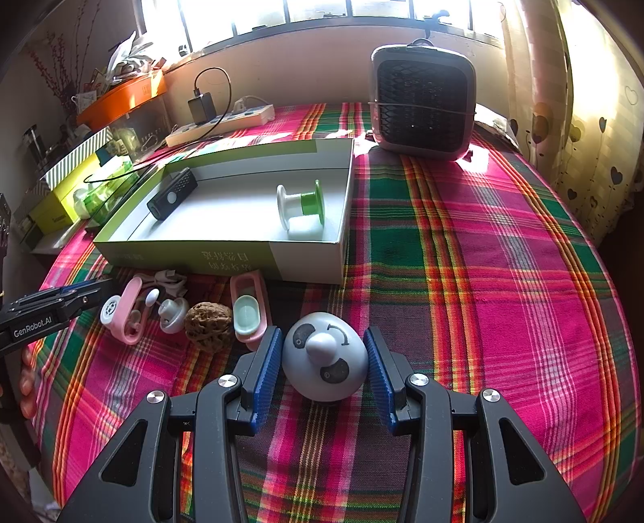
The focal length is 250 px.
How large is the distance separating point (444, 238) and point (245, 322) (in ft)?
0.48

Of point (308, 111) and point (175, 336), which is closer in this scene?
point (175, 336)

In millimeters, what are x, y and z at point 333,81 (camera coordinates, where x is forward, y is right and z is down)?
(461, 27, -413)

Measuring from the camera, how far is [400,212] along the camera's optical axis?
190 millimetres

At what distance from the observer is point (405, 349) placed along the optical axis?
0.12 m

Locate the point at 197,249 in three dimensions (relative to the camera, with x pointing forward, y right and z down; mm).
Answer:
(143, -78, -8)

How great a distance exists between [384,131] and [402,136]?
0.80 inches

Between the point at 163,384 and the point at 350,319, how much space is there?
0.12 m

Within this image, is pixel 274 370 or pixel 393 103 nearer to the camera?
pixel 274 370

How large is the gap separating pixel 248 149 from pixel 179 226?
0.11 meters

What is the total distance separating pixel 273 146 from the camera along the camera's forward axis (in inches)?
9.15

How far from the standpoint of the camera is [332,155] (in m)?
0.23

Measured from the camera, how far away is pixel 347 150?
0.22 meters

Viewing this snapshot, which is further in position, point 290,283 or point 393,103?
point 393,103

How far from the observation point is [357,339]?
108mm

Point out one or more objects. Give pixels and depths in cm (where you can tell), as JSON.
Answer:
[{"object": "beige wall", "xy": [305, 67], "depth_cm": 44.4}, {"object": "striped box", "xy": [75, 157]}, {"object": "grey panda-face dome toy", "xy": [325, 356], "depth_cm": 10.0}, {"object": "orange tray", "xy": [119, 100]}, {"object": "pale curtain", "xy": [584, 120]}, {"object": "yellow box", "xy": [54, 209]}]

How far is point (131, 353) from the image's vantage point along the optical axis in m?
0.13

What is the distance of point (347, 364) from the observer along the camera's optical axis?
0.327ft
